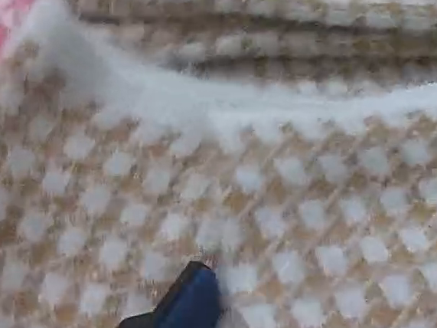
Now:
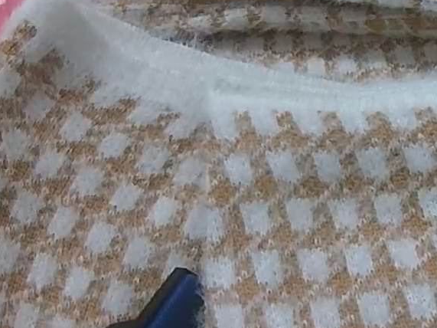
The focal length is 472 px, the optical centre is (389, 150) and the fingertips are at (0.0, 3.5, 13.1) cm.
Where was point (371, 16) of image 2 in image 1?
[358, 38]
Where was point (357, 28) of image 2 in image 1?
[345, 50]
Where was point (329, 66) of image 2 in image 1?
[320, 87]
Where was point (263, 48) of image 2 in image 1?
[255, 74]
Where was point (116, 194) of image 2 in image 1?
[126, 210]
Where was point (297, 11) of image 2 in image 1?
[287, 35]
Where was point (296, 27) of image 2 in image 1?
[287, 52]
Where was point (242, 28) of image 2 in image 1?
[235, 54]
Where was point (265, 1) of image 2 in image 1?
[256, 27]
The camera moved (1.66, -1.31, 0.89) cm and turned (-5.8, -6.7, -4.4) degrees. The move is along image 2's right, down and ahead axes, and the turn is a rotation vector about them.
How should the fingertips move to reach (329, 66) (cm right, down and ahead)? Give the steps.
In image 1: (320, 87)
Lens distortion: small
Without the rotation = (320, 87) rotated by (5.8, 6.7, 4.4) degrees = (382, 35)
Shift in x = 382 − 329 = 53 px
Pixels from centre = 382 − 389 = -7 px
Depth = (focal length × move right − pixels from centre × move ahead) / shift = (472 × 1.66 − (-7) × 0.89) / 53 = (783.52 − (-6.23)) / 53 = 789.75 / 53 = 14.9 cm
Right of the camera = (x − centre x) × depth / focal length = (329 − 389) × 14.9 / 472 = -1.9 cm
Down from the camera = (y − centre y) × depth / focal length = (66 − 150) × 14.9 / 472 = -2.7 cm
Offset = (right, down, depth) − fingertips = (-1.9, -2.7, 14.9) − (0.0, 3.5, 13.1) = (-1.9, -6.2, 1.8) cm
Between the fingers? no
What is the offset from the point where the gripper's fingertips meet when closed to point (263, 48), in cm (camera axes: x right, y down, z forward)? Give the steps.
In image 1: (255, 74)
Lens distortion: small
Without the rotation = (255, 74) rotated by (5.8, 6.7, 4.4) degrees = (319, 19)
Shift in x = 319 − 263 = 56 px
Pixels from centre = 319 − 389 = -70 px
Depth = (focal length × move right − pixels from centre × move ahead) / shift = (472 × 1.66 − (-70) × 0.89) / 56 = (783.52 − (-62.3)) / 56 = 845.82 / 56 = 15.1 cm
Right of the camera ≈ -4.2 cm
Down from the camera ≈ -3.4 cm
Offset = (right, down, depth) − fingertips = (-4.2, -3.4, 15.1) − (0.0, 3.5, 13.1) = (-4.2, -6.9, 2.0) cm
Between the fingers? no
